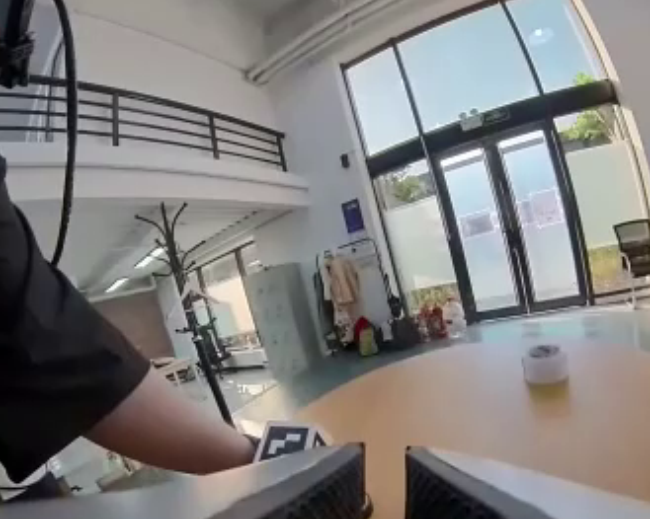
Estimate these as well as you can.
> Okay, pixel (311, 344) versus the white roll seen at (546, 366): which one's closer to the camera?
Closer: the white roll seen at (546, 366)
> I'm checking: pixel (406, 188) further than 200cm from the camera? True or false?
true
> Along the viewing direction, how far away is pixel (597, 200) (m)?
Around 2.706m.
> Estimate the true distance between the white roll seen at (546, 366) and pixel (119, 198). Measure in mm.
My estimate is 3414mm.
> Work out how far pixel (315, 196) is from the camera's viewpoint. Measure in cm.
472.1cm from the camera.
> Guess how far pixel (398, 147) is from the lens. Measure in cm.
Depth: 412.3cm.
